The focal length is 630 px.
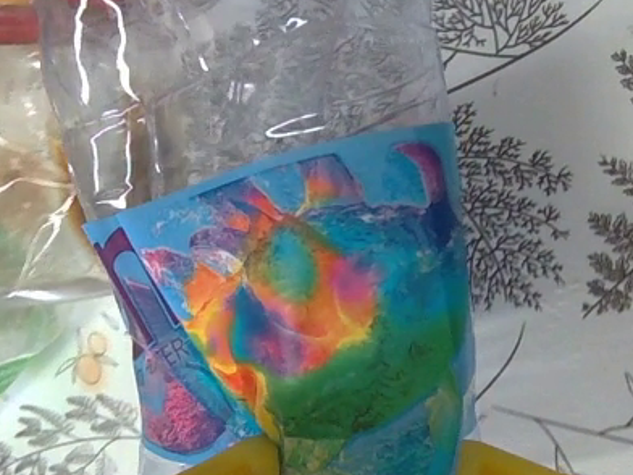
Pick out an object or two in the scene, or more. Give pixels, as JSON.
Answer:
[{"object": "clear blue-labelled bottle", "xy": [296, 332]}]

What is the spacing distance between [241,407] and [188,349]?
0.043 feet

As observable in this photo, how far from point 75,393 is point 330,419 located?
0.178 metres

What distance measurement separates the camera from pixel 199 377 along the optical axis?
0.314 feet

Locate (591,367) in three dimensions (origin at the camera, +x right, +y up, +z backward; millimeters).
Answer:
(60, -28, -134)

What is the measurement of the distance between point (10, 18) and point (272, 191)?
4.68 inches

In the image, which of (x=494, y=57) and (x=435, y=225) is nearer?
(x=435, y=225)

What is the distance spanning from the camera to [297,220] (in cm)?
7.4

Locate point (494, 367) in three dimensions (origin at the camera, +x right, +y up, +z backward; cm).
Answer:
(4.2, -3.0, -14.5)

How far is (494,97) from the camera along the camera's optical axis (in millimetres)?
136

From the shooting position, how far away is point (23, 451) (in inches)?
9.78

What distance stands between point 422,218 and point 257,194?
0.020m

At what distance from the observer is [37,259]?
179mm

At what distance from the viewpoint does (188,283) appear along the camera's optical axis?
0.082 m

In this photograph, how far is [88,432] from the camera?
0.226 m

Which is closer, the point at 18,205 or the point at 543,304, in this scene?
the point at 543,304

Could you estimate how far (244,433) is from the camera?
9.7 cm

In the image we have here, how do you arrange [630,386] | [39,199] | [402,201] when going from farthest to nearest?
1. [39,199]
2. [630,386]
3. [402,201]
